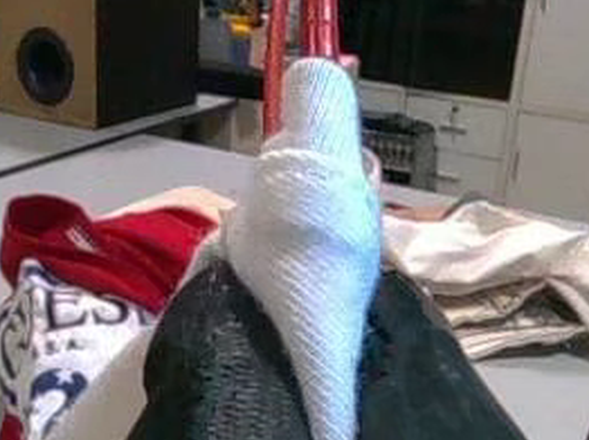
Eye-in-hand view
Input: Using depth, how far is the spot at (228, 418) from the spot at (82, 232)? Measure in centimeters. A rough figure will do.
Output: approx 54 centimetres
Input: Using depth, how far is the spot at (264, 248) from the spot at (66, 344)? Measure in centimeters. A rough figure will do.
Output: approx 48 centimetres
Input: Using depth, how far is the spot at (219, 248) from the spot at (318, 358)? Measure in centimeters. A rough figure will do.
Output: approx 2 centimetres
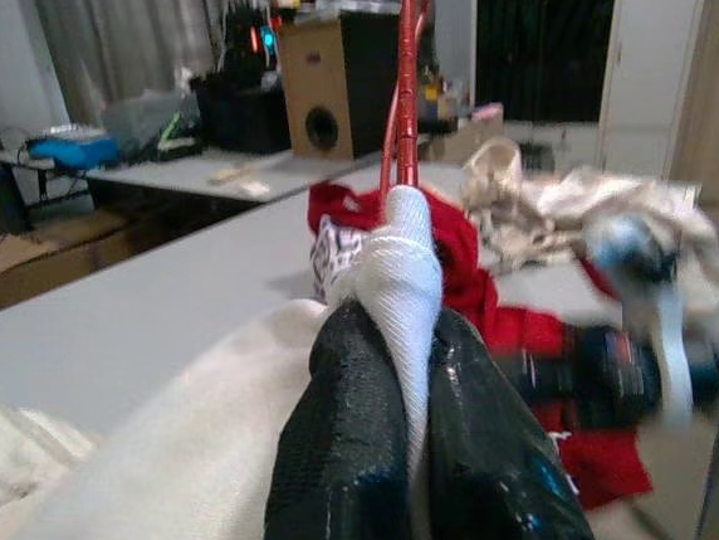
Input: Using depth, how far is the spot at (386, 295) from the spot at (480, 403)? Measure in centimeters. A rough figure will do.
Output: approx 2 centimetres
Input: Using depth, how far is the spot at (421, 458) from the spot at (529, 378)? Measure in centimeters. A rough figure will do.
Output: approx 23 centimetres
Input: Using depth, how far is the spot at (333, 196) from the spot at (513, 416)? Measure in centimeters. A rough figure will do.
Output: approx 57 centimetres
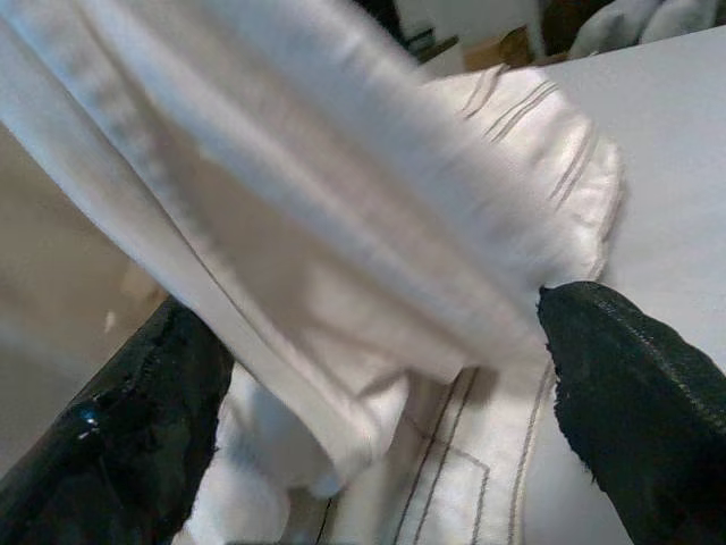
Input: Using depth, how far is the spot at (621, 470) from the spot at (125, 99)? Measure in centimeters. A rough figure will do.
Output: approx 10 centimetres
Input: Using depth, how far is the spot at (145, 411) from the spot at (551, 341)? Measure in centimeters. A rough figure will do.
Output: approx 8 centimetres
Input: Using depth, how far is the spot at (658, 216) from the spot at (357, 424)? Measure in centimeters. A rough figure will do.
Output: approx 26 centimetres
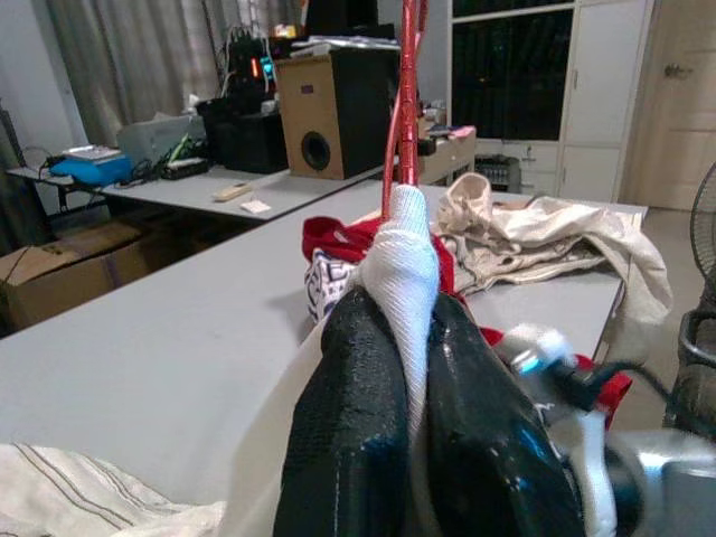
Input: Using depth, how far is the spot at (585, 455) from the spot at (566, 317)? Measure in centimeters. A rough figure will do.
Output: approx 43 centimetres
Input: Using depth, how far is the spot at (599, 465) from the spot at (53, 512)? Measure in centimeters. A rough figure will do.
Output: approx 34 centimetres
Input: Using depth, how far is the spot at (219, 330) from the spot at (144, 410)? Measure in centimeters. A rough figure will do.
Output: approx 16 centimetres
